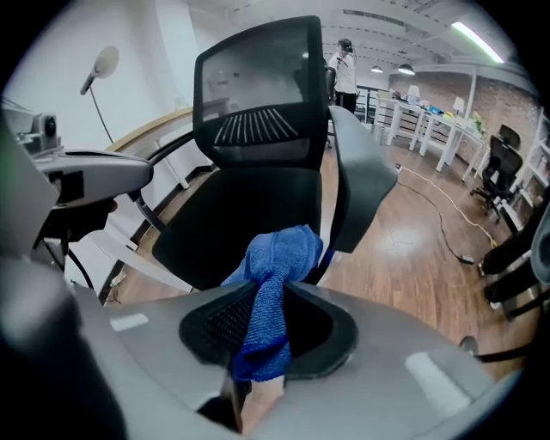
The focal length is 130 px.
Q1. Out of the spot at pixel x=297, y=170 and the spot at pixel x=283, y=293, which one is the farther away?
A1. the spot at pixel x=297, y=170

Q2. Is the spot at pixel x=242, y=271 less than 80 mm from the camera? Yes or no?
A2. no

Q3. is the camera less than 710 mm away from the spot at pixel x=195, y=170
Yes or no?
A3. no

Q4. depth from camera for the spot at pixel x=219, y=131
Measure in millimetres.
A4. 415 mm

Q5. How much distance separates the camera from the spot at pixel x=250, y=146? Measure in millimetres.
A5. 439 mm

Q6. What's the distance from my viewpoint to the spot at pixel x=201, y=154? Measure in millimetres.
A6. 1449 mm

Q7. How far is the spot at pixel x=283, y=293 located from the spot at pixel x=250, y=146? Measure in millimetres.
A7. 476 mm

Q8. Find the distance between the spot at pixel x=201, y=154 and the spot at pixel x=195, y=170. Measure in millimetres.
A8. 275 mm

